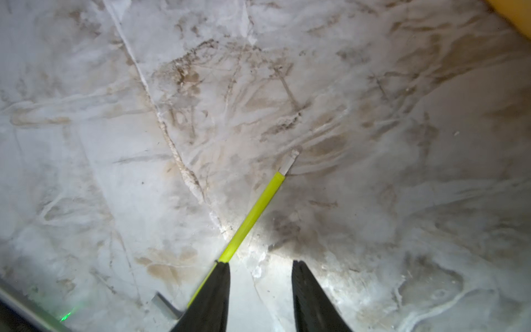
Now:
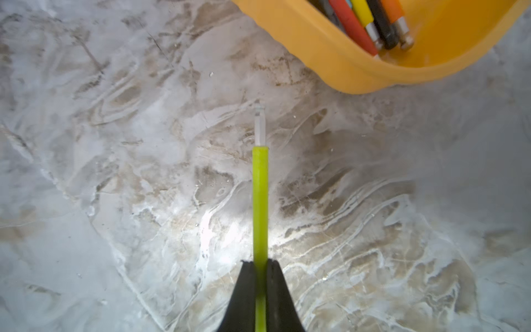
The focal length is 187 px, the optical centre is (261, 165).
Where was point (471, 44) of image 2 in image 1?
out of view
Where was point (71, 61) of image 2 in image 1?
[264, 97]
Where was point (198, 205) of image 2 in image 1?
[401, 302]
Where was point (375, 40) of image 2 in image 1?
out of view
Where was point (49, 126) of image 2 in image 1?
[227, 167]
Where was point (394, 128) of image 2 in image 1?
out of view
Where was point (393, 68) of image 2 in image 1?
out of view
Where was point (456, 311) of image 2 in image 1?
out of view
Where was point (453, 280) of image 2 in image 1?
out of view
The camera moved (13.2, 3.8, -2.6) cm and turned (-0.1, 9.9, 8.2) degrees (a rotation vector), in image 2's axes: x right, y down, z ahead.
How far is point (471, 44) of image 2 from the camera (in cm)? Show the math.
In image 1: out of view, so can't triangulate
Depth by eye ~ 9.0 cm
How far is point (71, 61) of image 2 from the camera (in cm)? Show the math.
In image 1: (264, 97)
Lens distortion: small, but non-square pixels can throw off triangulation
Depth by eye ~ 15.6 cm
